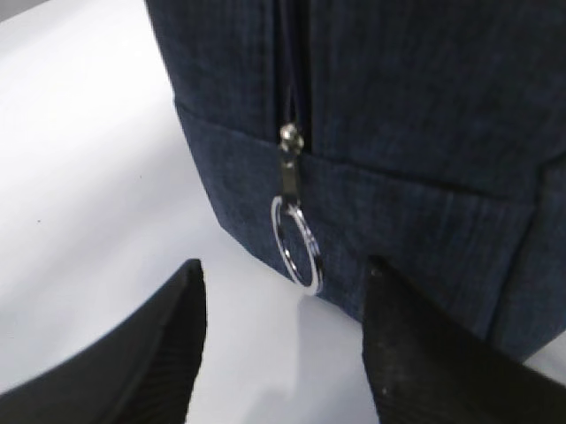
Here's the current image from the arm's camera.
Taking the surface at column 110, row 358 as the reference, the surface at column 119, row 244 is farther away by 168 millimetres.
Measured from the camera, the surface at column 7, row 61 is 461 millimetres away.
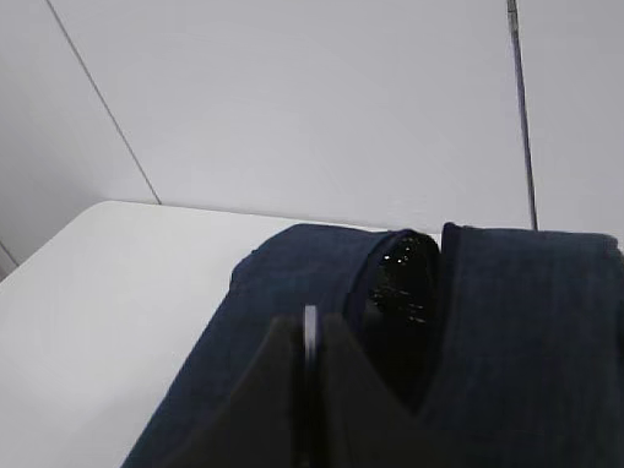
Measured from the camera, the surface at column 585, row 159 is 393 millimetres away.
